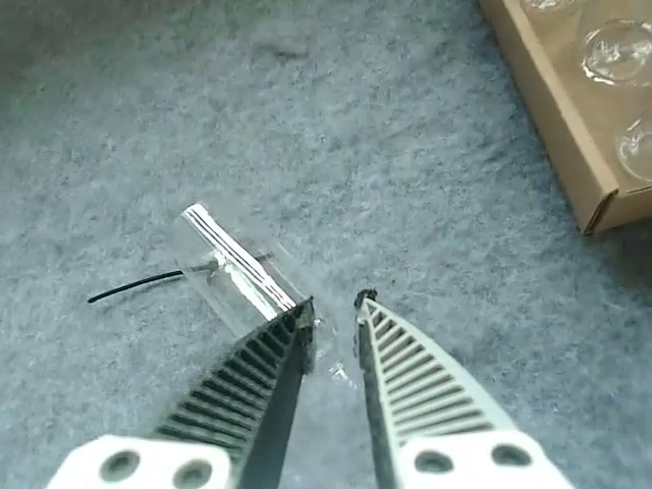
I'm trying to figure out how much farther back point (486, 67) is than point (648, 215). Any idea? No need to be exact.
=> Approximately 47 mm.
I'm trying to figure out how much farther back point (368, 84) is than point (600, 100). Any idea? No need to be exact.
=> Approximately 44 mm.
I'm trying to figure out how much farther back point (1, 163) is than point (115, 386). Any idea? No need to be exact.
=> Approximately 90 mm.
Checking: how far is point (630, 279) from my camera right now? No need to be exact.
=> Approximately 179 mm.
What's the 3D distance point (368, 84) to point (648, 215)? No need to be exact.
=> Approximately 144 mm.
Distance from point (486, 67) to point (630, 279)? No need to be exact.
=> Approximately 118 mm.
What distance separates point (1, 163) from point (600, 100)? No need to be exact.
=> Approximately 375 mm.
